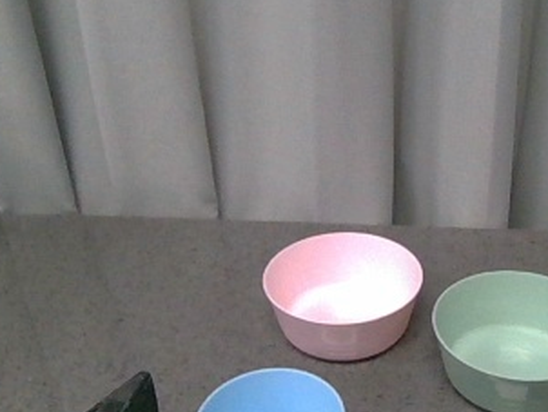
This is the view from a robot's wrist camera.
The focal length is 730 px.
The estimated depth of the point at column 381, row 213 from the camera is 693 millimeters.
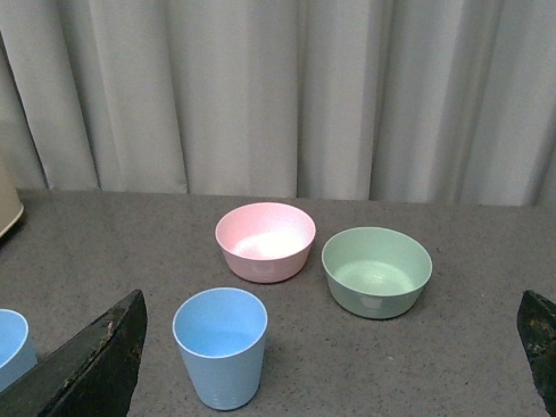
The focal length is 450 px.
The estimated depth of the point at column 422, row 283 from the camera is 452 millimeters.
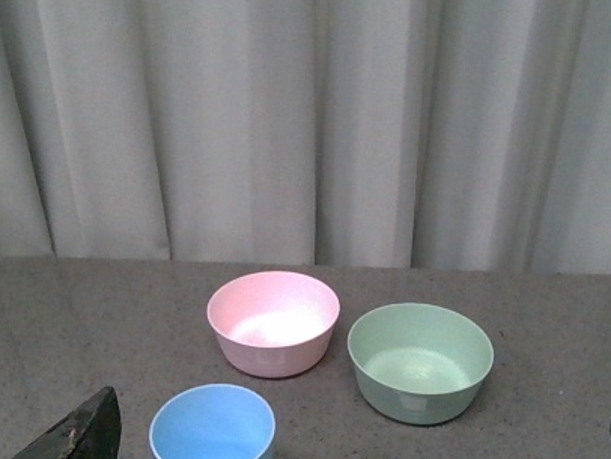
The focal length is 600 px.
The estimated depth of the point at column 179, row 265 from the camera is 691 millimeters.
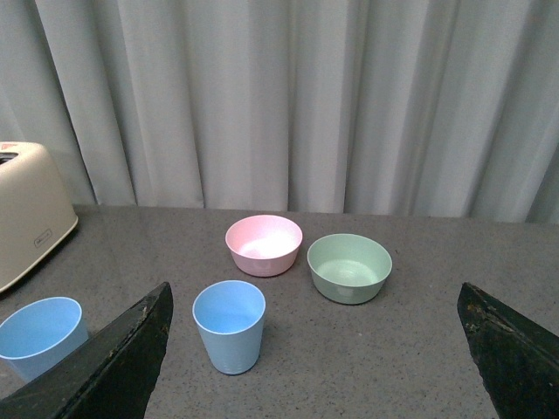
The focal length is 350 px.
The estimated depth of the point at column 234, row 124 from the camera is 615 millimeters.
